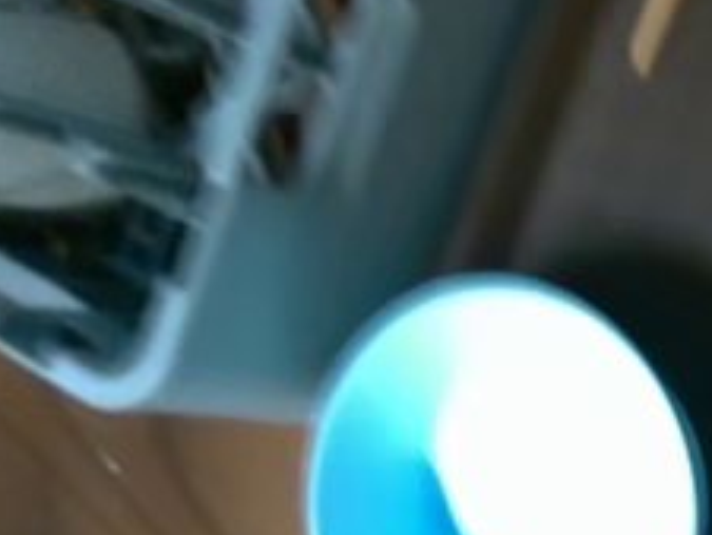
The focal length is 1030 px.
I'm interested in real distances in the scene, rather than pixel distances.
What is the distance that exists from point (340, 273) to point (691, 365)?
0.11 metres

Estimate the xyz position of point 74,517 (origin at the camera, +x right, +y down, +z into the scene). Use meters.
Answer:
(-0.111, 0.102, 0.439)

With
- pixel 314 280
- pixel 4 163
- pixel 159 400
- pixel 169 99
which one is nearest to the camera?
pixel 159 400

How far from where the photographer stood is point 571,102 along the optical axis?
32.4cm

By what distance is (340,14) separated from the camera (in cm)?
29.4

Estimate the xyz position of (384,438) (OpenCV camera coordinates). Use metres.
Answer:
(0.009, 0.053, 0.320)

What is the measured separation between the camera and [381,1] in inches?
11.68

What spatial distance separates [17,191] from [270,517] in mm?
141

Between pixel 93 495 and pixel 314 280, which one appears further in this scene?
pixel 93 495

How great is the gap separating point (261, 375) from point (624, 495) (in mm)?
111

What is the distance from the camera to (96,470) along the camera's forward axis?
1.423 feet

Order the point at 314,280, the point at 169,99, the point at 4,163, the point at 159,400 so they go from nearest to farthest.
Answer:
1. the point at 159,400
2. the point at 314,280
3. the point at 4,163
4. the point at 169,99

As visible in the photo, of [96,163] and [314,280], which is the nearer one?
[314,280]

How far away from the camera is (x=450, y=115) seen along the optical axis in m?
0.32

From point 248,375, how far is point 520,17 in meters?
0.14

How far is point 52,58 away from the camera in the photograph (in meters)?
0.38

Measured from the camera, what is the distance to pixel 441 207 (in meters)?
0.33

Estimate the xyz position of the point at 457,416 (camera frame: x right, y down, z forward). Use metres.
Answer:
(0.033, 0.048, 0.329)

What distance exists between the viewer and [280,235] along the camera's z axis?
0.29 metres

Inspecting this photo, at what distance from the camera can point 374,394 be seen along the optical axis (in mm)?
311

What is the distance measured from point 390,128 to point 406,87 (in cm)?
1.3

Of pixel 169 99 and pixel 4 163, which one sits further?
pixel 169 99

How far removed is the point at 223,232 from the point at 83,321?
8.2cm
